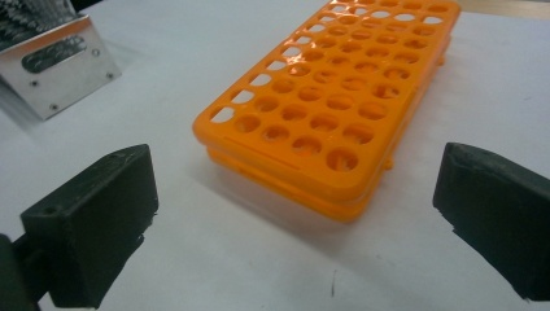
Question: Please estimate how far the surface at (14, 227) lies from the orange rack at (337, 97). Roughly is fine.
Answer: 26 centimeters.

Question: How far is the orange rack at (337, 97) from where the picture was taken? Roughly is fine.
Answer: 19 centimeters.

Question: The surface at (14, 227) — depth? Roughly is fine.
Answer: 22 centimeters.

